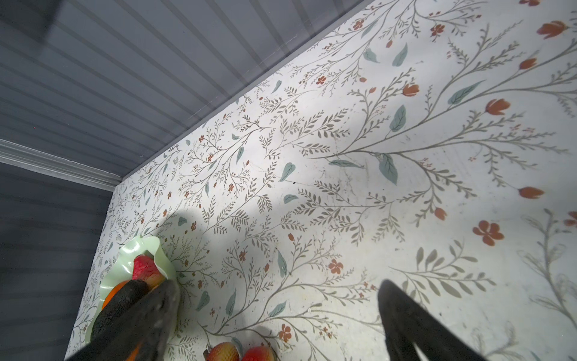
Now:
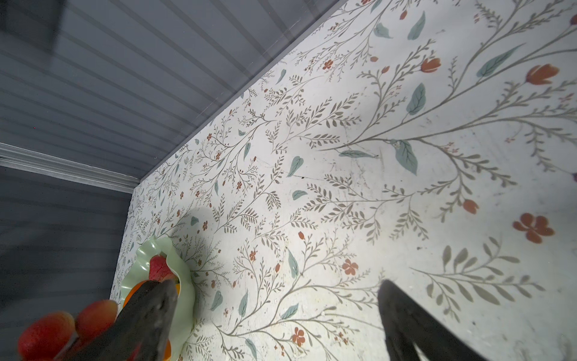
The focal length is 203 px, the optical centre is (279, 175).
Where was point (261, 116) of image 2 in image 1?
[256, 123]
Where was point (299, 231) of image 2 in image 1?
[289, 233]
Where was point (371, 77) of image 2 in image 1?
[360, 95]
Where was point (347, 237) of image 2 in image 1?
[334, 239]
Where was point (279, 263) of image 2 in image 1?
[268, 263]
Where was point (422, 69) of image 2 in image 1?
[403, 93]
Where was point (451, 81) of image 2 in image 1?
[427, 106]
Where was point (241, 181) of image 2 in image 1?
[233, 184]
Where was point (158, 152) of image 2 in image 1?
[145, 151]
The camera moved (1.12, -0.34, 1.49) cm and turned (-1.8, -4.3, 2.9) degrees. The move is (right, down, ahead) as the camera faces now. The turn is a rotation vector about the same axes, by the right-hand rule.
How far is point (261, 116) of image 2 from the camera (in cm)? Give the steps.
Match in image 1: (256, 123)
Lens distortion: small
With the camera's turn undone = (256, 123) rotated by (1.8, 4.3, -2.9) degrees = (268, 117)
Parallax in x = 268 - 261 = 7 px, too small to triangulate
Estimated depth ≈ 35.6 cm
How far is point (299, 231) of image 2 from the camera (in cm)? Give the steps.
Match in image 1: (289, 233)
Lens distortion: small
With the camera's turn undone = (289, 233) rotated by (1.8, 4.3, -2.9) degrees = (307, 226)
Parallax in x = 307 - 299 = 8 px, too small to triangulate
Estimated depth ≈ 24.5 cm
